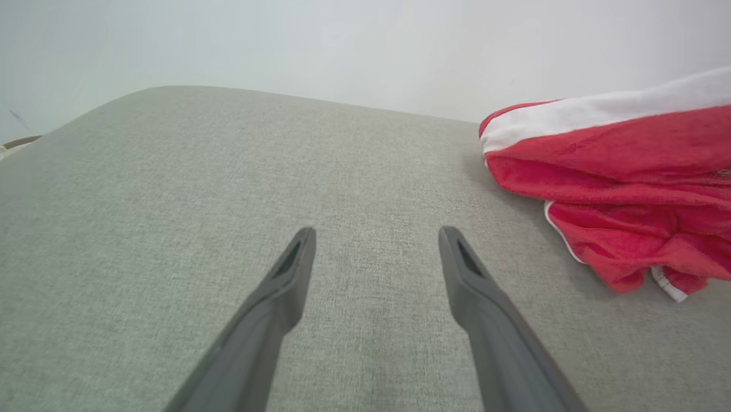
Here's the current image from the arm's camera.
the spot at [303, 175] camera depth ... 10 in
the spot at [364, 157] distance from lens ... 11 in
the spot at [687, 264] camera depth ... 6 in
depth of the spot at [611, 276] ... 7 in
the spot at [190, 295] depth ... 6 in
Euclidean the spot at [353, 290]–the spot at [364, 157] ... 5 in
camera-to-spot at [519, 282] distance ... 7 in
the spot at [353, 290] observed depth ... 7 in
